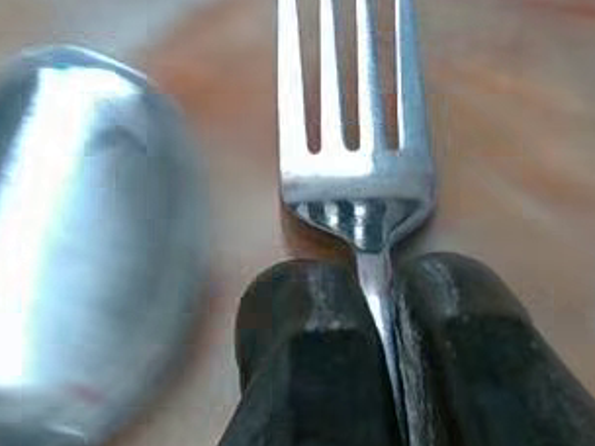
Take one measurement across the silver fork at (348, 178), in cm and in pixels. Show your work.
True size ~ 2.5 cm
Opposite edges: (280, 182), (432, 174)
Apparent size = sqrt((432 - 280)**2 + (182 - 174)**2) = 152 px
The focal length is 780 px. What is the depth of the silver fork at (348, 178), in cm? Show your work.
Depth = focal length * true size / apparent size = 780 * 2.5 / 152 = 12.8 cm
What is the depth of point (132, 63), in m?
0.14
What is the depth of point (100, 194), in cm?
10.3
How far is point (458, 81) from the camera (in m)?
0.13
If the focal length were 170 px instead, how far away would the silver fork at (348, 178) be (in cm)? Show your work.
Depth = focal length * true size / apparent size = 170 * 2.5 / 152 = 2.8 cm
